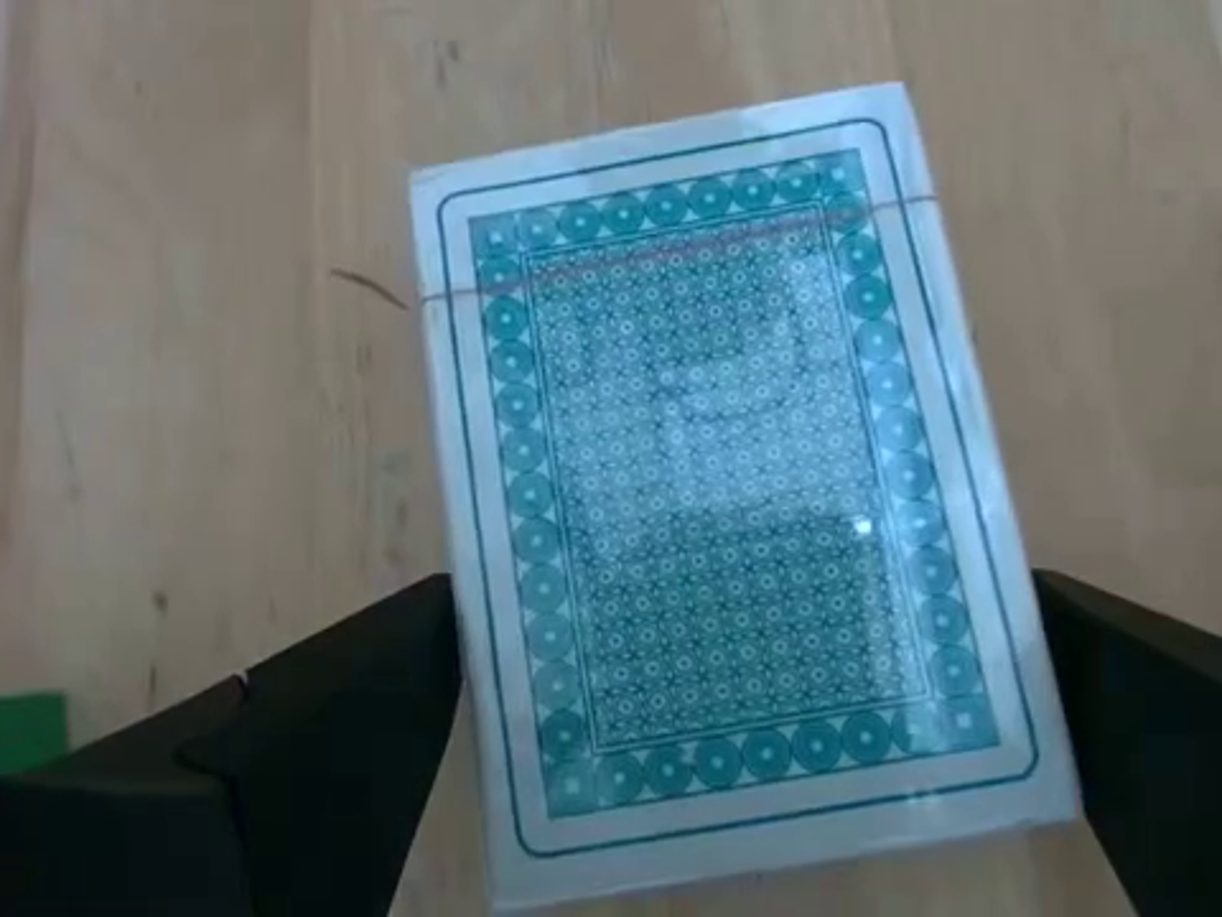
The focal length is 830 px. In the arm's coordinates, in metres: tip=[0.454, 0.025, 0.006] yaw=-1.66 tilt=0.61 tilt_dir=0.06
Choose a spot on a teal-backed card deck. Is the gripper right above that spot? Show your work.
Teal-backed card deck: pixel (731, 485)
Spot straight below the gripper: (739, 603)
Gap right in the image ≈ -0.001 m
Gap up in the image ≈ 0.012 m
Image right, in the arm's axes = (cos(yaw), sin(yaw)) = (cos(-1.66), sin(-1.66)) = (-0.089, -0.996)
Image up, in the arm's axes = (-sin(yaw), cos(yaw)) = (0.996, -0.089)
Move = gap right × image right + gap up × image up = -0.001 × (-0.089, -0.996) + 0.012 × (0.996, -0.089) = (0.012, 0.000) m
Goal = tip + move = (0.454, 0.025) + (0.012, 0.000) = (0.466, 0.025) m
Length of the move = √(0.012² + 0.000²) = 0.012 m
Lined up (within 0.02 m)? 0.012 < 0.02, so yes
